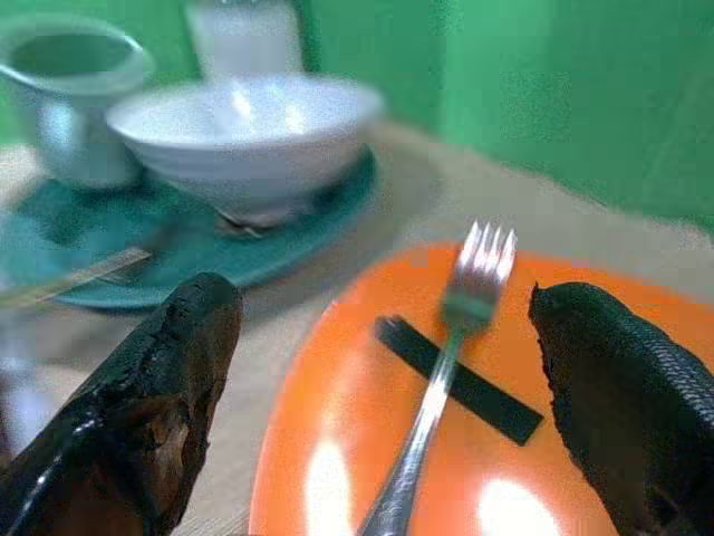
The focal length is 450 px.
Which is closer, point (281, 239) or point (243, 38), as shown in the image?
point (281, 239)

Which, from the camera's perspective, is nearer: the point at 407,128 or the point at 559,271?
the point at 559,271

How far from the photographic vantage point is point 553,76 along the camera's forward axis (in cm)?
26.7

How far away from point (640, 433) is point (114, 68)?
1.093ft

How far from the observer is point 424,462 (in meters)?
0.15

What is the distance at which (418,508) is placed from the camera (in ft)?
0.45

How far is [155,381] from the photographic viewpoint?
0.208ft

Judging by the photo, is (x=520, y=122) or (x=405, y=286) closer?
(x=405, y=286)

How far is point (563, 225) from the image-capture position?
0.26 meters

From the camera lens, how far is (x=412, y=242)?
0.26 m

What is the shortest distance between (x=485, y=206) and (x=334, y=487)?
7.84 inches

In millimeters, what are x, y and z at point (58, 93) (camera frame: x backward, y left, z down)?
(-232, 156, -89)

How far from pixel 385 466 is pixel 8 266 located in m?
0.21

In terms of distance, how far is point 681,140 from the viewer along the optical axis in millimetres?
226

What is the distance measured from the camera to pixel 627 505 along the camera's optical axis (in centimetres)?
6.9

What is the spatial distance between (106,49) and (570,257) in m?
0.30

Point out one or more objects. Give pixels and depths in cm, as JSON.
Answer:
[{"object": "fork", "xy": [445, 363], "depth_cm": 18.0}]

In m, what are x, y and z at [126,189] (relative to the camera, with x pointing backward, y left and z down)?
(-0.273, 0.142, -0.046)
